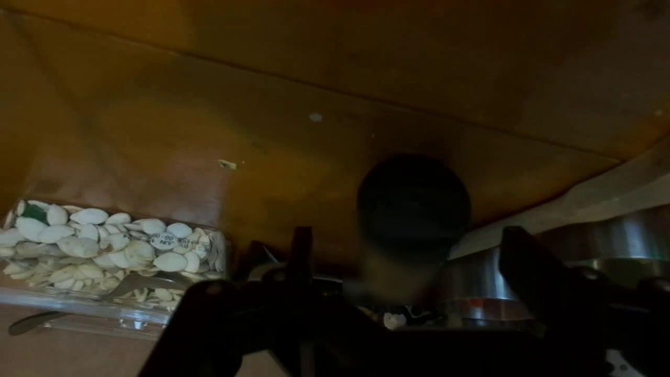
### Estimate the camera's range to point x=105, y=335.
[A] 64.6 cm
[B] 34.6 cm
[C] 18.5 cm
B

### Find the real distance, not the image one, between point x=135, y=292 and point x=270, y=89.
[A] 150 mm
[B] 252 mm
B

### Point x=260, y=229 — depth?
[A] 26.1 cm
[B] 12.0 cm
A

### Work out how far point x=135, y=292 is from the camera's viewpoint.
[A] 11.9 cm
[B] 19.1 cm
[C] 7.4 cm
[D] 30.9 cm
D

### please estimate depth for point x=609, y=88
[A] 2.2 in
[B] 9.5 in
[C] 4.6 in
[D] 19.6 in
C

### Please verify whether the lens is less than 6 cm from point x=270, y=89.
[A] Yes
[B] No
B

